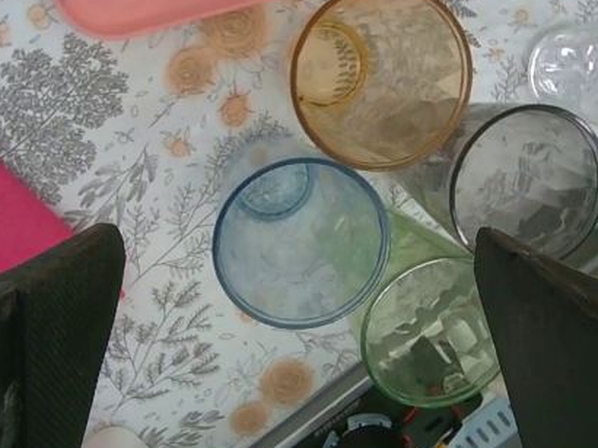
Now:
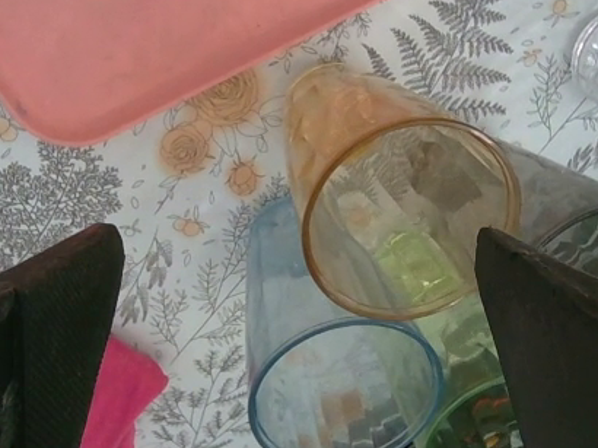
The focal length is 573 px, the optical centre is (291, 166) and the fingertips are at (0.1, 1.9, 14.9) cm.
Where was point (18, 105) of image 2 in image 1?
out of view
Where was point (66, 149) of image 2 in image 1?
[88, 47]
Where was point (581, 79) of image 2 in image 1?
[535, 81]
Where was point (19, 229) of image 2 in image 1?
[25, 114]
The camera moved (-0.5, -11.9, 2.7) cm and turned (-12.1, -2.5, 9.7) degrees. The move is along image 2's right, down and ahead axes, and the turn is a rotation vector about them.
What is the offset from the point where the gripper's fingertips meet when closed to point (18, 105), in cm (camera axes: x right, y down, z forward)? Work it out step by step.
Same point in image 1: out of view, so can't triangulate
Depth ≈ 29.6 cm
Right of the camera ≈ -14.3 cm
Down from the camera ≈ -3.1 cm
Offset = (right, down, depth) - fingertips = (-14.3, -3.1, 29.6) - (0.1, 1.9, 14.9) = (-14.4, -5.0, 14.7) cm
Is that point where the fingertips would close? no
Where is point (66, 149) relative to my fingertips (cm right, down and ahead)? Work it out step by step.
Same point in image 1: (88, 47)
Lens distortion: small
With the camera's turn undone = (88, 47) rotated by (12.1, 2.5, -9.7) degrees = (76, -47)
Disparity in y = -47 - 149 = -196 px
Pixels from centre = -47 - 166 = -213 px
Depth = (focal length * move down - pixels from centre * move ahead) / disparity = (573 * (-11.9) - (-213) * 2.7) / (-196) = (-6818.7 - (-575.1)) / (-196) = -6243.6 / (-196) = 31.9 cm
Right of the camera = (x - centre x) * depth / focal length = (66 - 291) * 31.9 / 573 = -12.5 cm
Down from the camera = (y - centre y) * depth / focal length = (149 - 166) * 31.9 / 573 = -0.9 cm
Offset = (right, down, depth) - fingertips = (-12.5, -0.9, 31.9) - (0.1, 1.9, 14.9) = (-12.6, -2.8, 17.0) cm
Is that point where the fingertips would close? no
